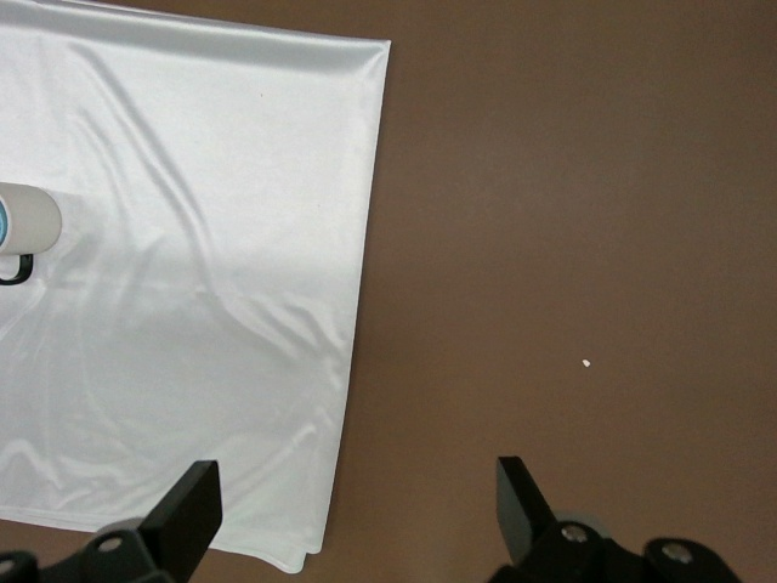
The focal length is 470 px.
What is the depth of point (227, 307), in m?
0.61
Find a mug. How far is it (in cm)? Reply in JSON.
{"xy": [30, 218], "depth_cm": 55.4}
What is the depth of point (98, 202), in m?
0.59
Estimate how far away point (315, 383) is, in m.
0.62
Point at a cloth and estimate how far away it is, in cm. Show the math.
Location: (179, 333)
Opposite edges: (35, 268), (355, 307)
Apparent span = √((355 - 35)² + (307 - 268)²) = 322 px
True span ≈ 42.7 cm
Depth = focal length · true span / apparent span = 470 · 42.7 / 322 = 62.3 cm
